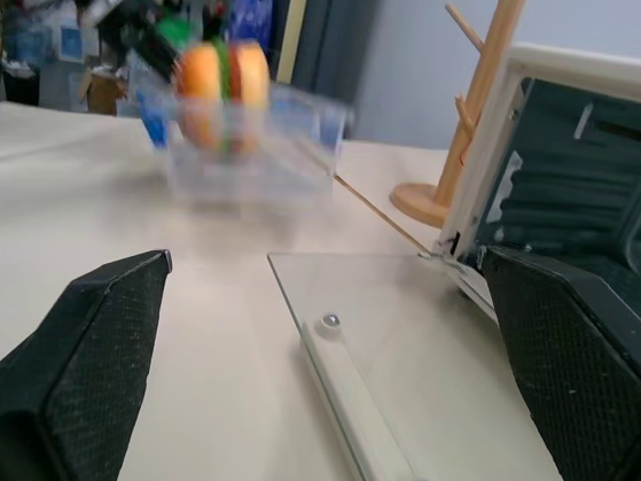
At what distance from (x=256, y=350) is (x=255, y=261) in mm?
110

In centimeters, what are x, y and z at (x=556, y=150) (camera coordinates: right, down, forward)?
(17.3, -6.6, 33.3)

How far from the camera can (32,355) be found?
0.060m

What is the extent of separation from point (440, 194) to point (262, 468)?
0.410 m

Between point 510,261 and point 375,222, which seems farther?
point 375,222

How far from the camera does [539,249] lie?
374 millimetres

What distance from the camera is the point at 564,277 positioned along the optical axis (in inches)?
2.95

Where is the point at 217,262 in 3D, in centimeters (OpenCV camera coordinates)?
(-8.1, 1.7, 35.3)

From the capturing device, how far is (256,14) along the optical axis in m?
0.980

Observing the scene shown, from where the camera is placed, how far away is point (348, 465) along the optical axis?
20.7 cm

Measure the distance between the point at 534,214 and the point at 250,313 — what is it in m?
0.233

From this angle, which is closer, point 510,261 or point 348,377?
point 510,261

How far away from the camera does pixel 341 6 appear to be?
87.4 cm

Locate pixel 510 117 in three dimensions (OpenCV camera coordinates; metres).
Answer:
(0.131, -0.085, 0.312)

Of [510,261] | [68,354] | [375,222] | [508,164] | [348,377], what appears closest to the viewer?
[68,354]

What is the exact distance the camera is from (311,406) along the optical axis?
9.42 inches

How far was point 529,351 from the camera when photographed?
84mm

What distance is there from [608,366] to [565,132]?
0.309 meters

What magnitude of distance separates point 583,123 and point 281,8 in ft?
2.569

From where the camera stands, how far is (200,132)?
34.6 centimetres

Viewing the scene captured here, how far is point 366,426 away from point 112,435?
15.5cm

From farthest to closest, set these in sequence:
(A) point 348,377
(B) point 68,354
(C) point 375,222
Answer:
(C) point 375,222, (A) point 348,377, (B) point 68,354

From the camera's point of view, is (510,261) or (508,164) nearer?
(510,261)
